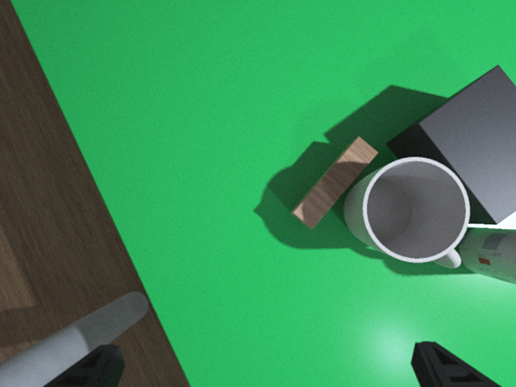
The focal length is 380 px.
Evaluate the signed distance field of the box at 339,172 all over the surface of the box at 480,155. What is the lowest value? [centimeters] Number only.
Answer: 3.0
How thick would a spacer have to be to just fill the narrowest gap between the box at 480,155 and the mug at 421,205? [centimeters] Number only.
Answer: 0.9
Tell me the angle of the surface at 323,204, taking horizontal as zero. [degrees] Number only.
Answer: 0
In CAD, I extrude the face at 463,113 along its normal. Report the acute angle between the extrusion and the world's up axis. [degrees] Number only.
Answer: 0
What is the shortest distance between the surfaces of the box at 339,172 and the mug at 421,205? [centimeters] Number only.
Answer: 0.6
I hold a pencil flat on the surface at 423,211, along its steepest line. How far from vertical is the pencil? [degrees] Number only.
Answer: 4
